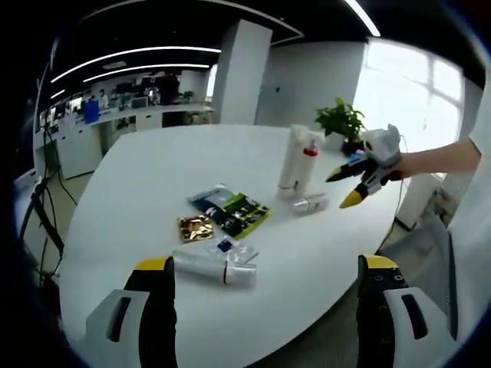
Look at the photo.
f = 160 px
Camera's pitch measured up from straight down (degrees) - 60°
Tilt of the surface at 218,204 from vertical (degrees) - 88°
